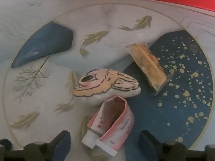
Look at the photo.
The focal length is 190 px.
- How long is the painted fish-shaped stone at <105, 86>, measured along its longest visible side?
- 5.4cm.
- Please report the distance between the lens and the wrapped orange bar at <148, 66>.
- 18.4cm.
- Calculate the distance from the folded pink toothpaste tube at <110, 128> to the painted fish-shaped stone at <105, 86>.
- 3.4cm.
